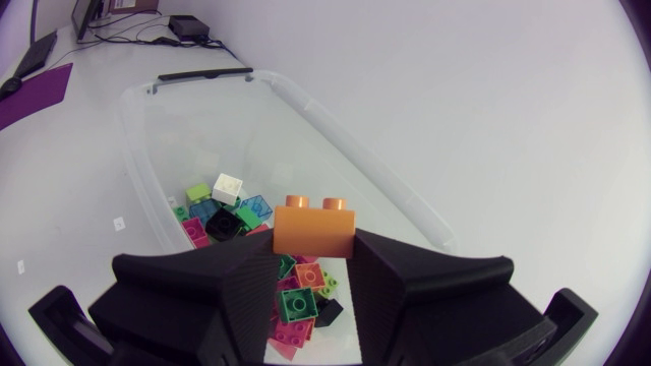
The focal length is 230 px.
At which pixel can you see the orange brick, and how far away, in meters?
(314, 229), 0.083 meters

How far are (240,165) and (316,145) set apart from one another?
12.7 cm

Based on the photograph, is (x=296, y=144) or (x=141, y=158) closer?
(x=141, y=158)

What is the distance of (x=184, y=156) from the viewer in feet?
0.758

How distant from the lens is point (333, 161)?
237 mm

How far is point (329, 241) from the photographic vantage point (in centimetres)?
8.2

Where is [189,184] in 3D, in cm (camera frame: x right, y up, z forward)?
(-16.1, -1.7, 26.3)

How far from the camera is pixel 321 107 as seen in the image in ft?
0.775

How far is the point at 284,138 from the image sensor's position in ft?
0.875

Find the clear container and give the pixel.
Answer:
(346, 150)

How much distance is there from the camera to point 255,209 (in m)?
0.298

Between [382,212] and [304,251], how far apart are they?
15.0cm

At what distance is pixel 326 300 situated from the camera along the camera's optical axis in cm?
24.1

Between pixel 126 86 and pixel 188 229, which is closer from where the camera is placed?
pixel 188 229

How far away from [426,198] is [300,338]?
14.90 inches

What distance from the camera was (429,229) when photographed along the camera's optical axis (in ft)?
0.621

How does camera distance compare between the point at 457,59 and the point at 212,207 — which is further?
the point at 457,59

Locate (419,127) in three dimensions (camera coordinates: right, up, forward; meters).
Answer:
(0.205, 0.087, 0.423)

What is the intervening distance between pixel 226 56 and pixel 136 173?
28.59 inches
